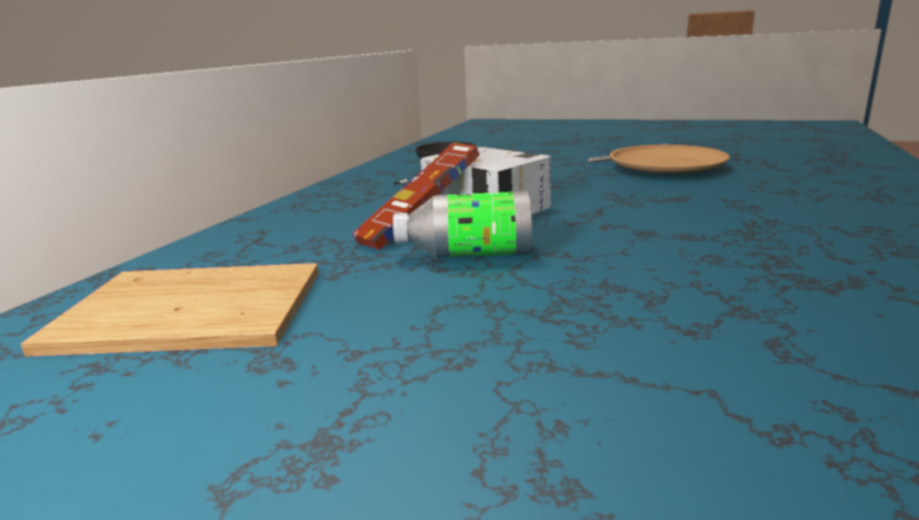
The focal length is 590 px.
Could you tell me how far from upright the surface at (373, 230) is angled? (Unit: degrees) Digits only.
65
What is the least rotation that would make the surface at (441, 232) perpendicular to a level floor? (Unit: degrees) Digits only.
7
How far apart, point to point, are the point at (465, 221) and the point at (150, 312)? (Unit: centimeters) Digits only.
29
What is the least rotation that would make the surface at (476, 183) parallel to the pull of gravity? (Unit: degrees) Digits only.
0
